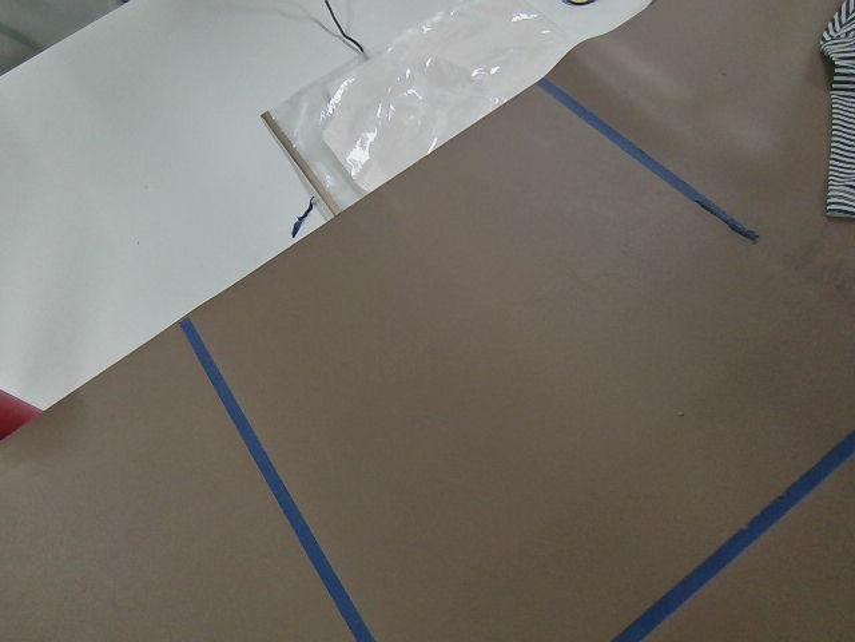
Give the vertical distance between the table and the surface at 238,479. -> 0.0 centimeters.
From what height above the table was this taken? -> 43.7 centimeters.
